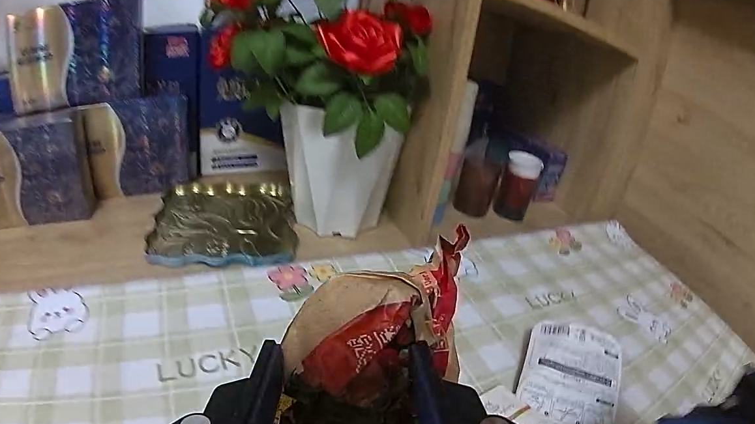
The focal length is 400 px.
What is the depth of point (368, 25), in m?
0.34
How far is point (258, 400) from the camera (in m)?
0.09
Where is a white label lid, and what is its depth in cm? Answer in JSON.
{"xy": [574, 373], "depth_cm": 32.3}
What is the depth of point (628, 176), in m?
0.69
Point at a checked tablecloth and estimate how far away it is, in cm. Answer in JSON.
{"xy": [85, 399], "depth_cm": 26.5}
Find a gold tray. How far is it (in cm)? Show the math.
Position in the image: (221, 223)
Endpoints: (151, 229), (294, 217)
Size in the image = √((294 − 151)² + (229 − 217)²) = 144 px
Real size ≈ 21.0 cm
Distance from the camera = focal length × real size ÷ size in the image = 400 × 21.0 ÷ 144 = 58.3 cm
